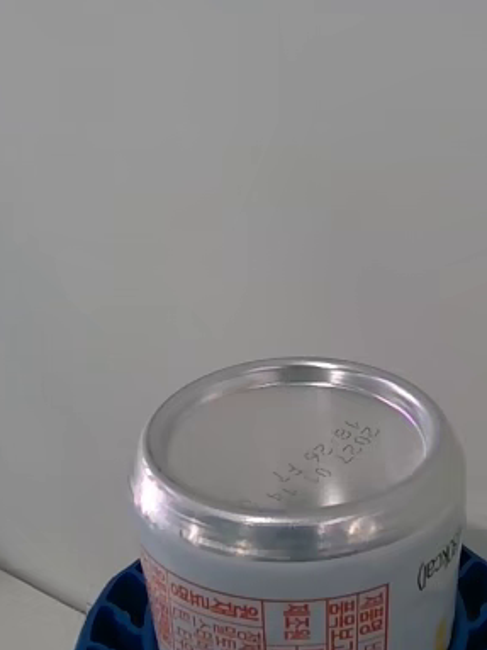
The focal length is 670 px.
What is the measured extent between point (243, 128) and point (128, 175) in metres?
0.082

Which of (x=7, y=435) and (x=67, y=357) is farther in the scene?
(x=7, y=435)

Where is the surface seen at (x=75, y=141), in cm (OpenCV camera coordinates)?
(-8.7, -9.5, 35.7)

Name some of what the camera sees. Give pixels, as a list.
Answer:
- can (301, 613)

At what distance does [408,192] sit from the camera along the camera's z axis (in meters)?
0.244

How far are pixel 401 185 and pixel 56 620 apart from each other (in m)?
0.545

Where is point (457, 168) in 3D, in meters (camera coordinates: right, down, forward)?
(0.075, -0.055, 0.228)

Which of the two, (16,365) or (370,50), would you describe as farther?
(16,365)

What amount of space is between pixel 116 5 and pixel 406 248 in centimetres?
17.1

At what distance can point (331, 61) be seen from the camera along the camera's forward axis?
9.64 inches

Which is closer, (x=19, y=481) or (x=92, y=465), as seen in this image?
(x=92, y=465)

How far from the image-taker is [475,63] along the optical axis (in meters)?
0.211

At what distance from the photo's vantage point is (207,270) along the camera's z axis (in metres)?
0.331

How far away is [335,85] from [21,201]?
0.231 m

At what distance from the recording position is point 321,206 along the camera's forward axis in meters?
0.272

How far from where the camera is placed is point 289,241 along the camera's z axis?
29.1cm

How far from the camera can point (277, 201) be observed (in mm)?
287

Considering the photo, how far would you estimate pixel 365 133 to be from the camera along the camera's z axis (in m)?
0.246
